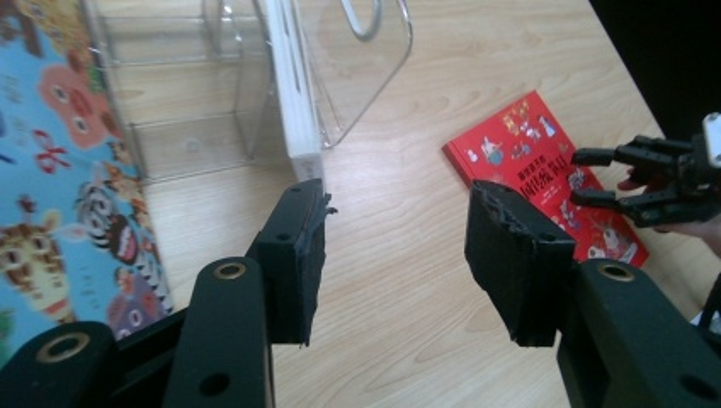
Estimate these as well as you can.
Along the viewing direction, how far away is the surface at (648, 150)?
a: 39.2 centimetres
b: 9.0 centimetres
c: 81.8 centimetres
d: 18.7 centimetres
a
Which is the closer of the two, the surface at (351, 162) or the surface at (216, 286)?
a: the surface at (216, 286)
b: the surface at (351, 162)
a
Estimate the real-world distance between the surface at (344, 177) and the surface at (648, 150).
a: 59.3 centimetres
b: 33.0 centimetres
b
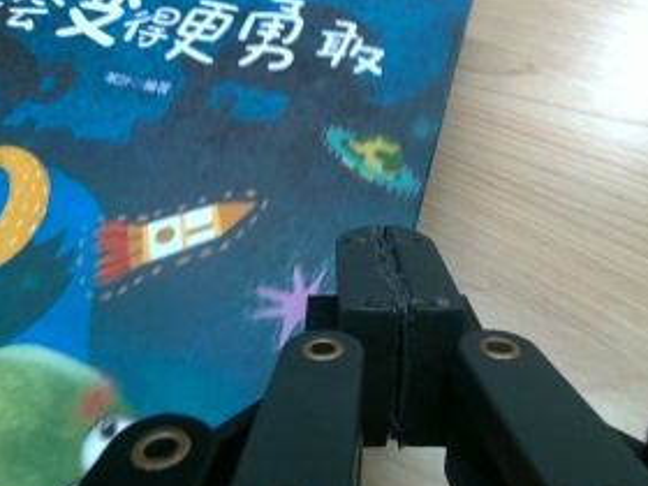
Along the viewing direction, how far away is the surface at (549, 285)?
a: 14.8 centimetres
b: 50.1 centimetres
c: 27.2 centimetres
a
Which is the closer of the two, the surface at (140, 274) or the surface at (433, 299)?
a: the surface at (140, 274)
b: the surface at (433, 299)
b
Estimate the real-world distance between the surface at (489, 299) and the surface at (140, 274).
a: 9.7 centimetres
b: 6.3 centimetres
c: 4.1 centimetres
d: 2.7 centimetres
a
